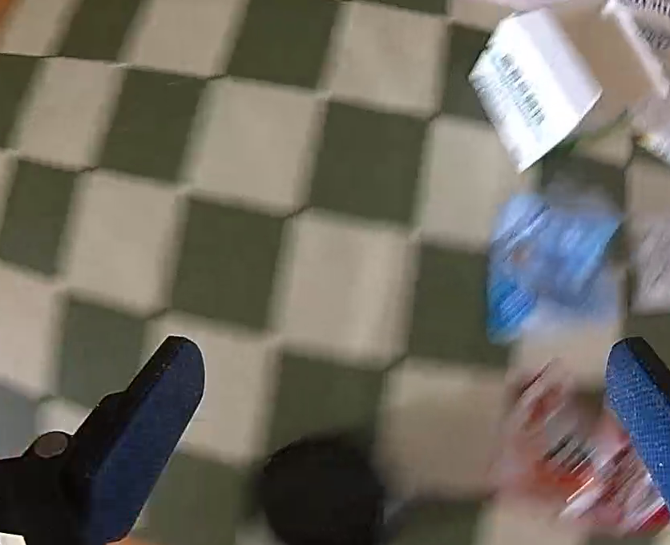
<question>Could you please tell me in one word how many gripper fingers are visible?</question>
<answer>Two</answer>
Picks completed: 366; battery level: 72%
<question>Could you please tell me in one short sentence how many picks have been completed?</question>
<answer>366 picks have been completed.</answer>
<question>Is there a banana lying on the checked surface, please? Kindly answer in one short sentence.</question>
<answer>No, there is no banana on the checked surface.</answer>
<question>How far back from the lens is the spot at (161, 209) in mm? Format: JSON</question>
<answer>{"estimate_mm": 298}</answer>
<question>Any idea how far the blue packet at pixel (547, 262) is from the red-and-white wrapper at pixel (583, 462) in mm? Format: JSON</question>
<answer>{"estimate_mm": 140}</answer>
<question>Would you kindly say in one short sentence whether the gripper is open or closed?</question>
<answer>The gripper is open.</answer>
